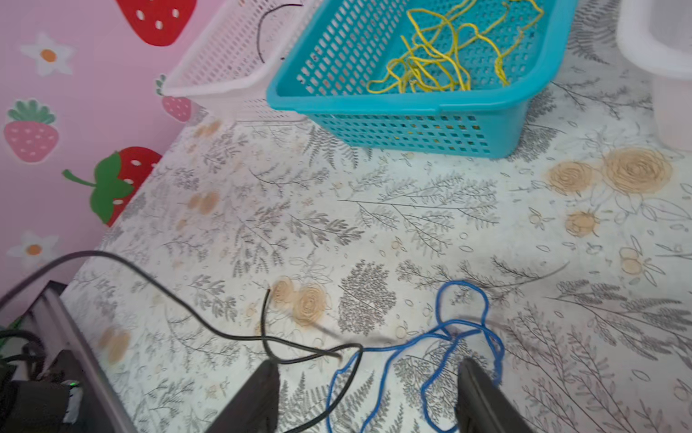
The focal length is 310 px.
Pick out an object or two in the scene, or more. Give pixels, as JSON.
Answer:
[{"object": "black cable", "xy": [264, 314]}]

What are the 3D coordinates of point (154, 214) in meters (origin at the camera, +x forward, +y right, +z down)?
(0.547, -0.322, -0.005)

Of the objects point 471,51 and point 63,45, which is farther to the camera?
point 63,45

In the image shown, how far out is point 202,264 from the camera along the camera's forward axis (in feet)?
1.369

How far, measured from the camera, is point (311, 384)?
0.268 m

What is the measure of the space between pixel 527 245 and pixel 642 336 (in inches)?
3.13

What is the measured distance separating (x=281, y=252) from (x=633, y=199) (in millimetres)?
319

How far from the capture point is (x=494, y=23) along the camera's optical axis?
330 millimetres

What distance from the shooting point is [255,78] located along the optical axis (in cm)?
35.1

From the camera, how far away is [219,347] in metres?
0.339

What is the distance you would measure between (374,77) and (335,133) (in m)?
0.114

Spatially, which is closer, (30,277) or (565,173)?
(565,173)

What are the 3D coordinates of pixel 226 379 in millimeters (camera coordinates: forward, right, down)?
(316, -115, 147)

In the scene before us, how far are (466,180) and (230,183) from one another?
34.6 centimetres

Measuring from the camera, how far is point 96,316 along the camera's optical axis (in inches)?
19.20

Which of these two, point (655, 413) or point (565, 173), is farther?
point (565, 173)

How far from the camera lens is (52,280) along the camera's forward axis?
618 millimetres

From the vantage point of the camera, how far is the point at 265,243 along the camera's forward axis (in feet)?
1.239
